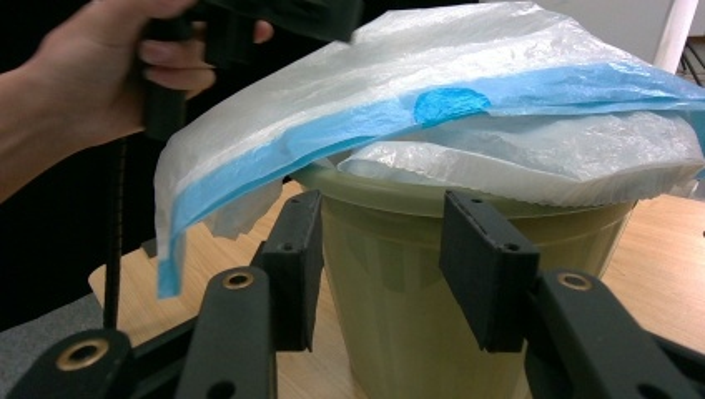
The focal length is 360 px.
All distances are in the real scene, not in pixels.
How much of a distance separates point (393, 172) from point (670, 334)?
308mm

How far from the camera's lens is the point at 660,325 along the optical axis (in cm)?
30.5

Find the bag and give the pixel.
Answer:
(333, 100)

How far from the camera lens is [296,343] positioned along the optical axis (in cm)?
7.5

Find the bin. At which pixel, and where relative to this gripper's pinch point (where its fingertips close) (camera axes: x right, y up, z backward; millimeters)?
[416, 250], offset (21, -17, -52)

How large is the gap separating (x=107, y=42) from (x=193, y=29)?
0.04 m

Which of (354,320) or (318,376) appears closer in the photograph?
(354,320)

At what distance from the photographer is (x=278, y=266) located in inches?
2.80

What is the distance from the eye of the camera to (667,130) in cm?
15.6

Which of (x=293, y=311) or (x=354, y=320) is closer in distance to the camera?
(x=293, y=311)

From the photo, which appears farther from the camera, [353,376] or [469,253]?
[353,376]

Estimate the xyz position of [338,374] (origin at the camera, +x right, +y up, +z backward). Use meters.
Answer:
(-0.011, -0.142, -0.290)

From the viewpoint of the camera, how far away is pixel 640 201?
47.7 centimetres

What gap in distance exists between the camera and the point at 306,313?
0.07 meters

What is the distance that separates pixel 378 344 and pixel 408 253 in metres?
0.08

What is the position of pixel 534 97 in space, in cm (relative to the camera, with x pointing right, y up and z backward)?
(8.4, 4.7, -16.6)

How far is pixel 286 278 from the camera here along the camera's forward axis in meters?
0.07

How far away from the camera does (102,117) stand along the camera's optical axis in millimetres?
210

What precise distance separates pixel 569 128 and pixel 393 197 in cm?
8.3
